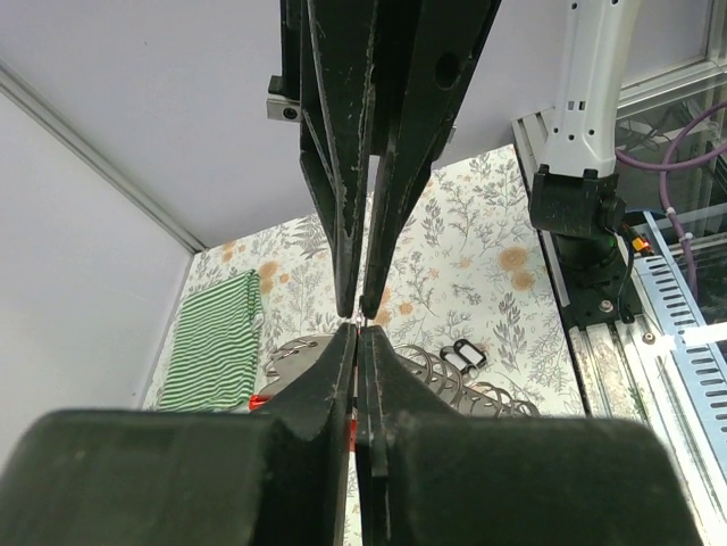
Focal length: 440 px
pixel [439, 204] → pixel [484, 360] length (cm) ... 30
distance from camera to pixel [369, 374] (cm) ... 10
pixel [234, 24] camera range (cm) ... 65
Euclidean distance pixel [369, 374] to pixel [612, 137] (cm) ... 44
pixel [286, 217] range from camera (cm) ... 96
